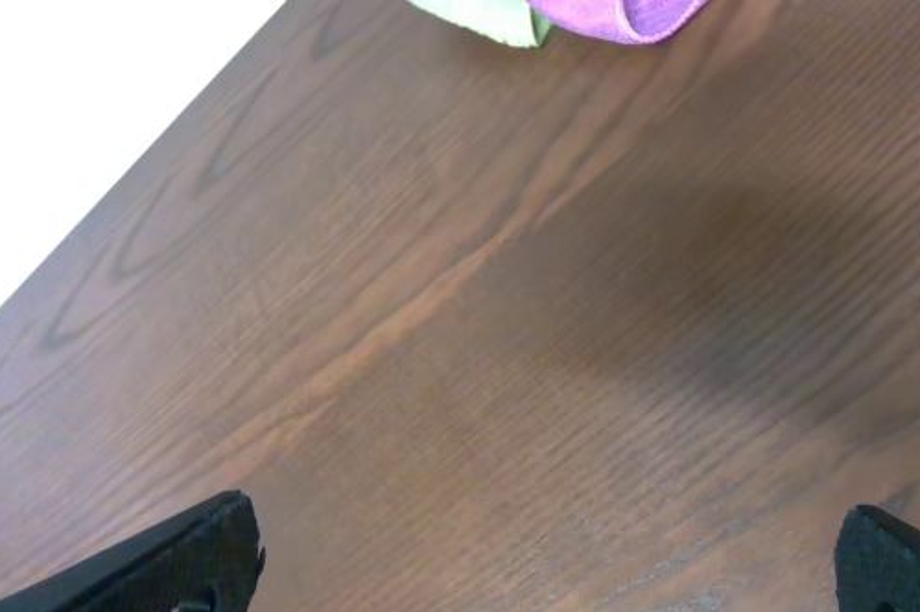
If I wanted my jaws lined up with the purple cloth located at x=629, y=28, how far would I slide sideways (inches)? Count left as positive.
-1.5
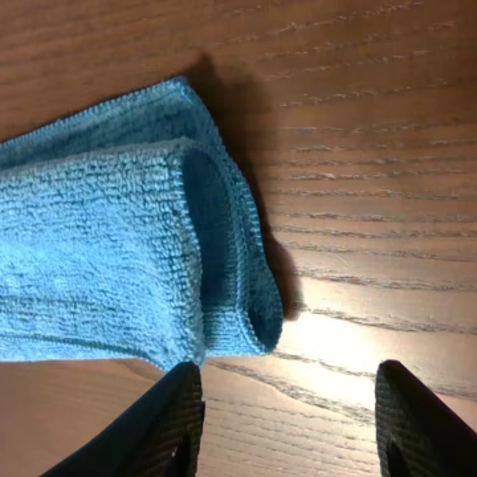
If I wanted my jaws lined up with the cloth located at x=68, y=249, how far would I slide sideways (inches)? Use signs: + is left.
3.4
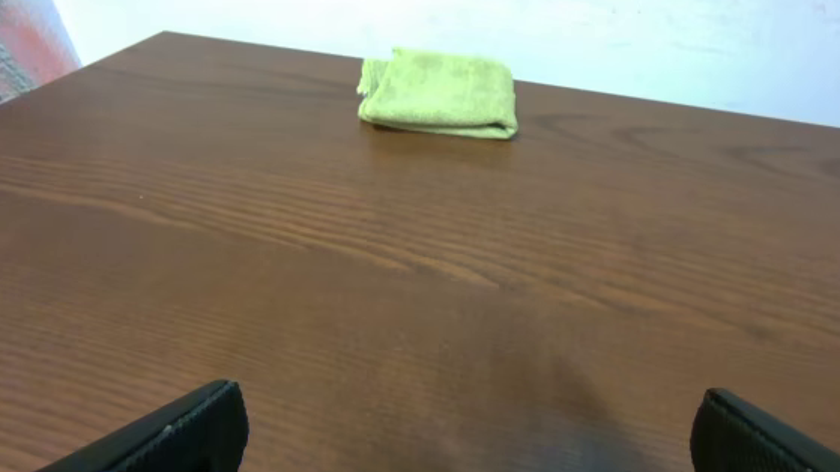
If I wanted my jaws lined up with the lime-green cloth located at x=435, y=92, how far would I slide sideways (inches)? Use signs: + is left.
1.2
